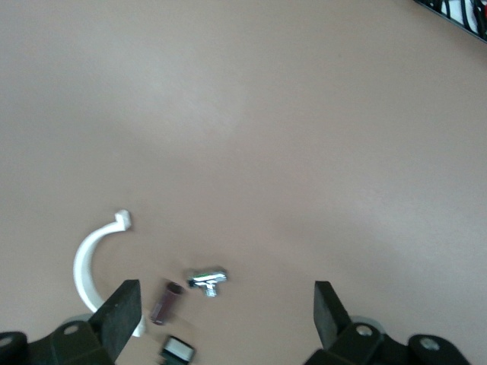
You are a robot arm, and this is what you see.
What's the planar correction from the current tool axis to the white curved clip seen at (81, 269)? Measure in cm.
The gripper should go 25.2 cm left and 9.8 cm down.
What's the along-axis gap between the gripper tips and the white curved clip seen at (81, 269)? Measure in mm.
I'd say 295 mm.
